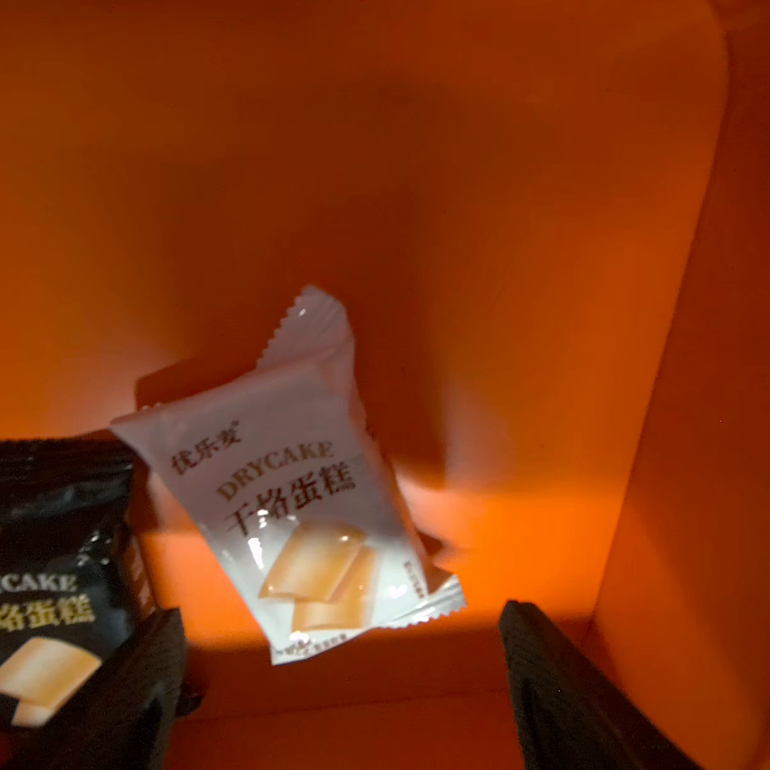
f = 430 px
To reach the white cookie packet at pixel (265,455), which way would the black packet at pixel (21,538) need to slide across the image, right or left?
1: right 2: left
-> 1: right
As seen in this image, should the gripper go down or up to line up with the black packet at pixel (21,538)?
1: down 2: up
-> 2: up
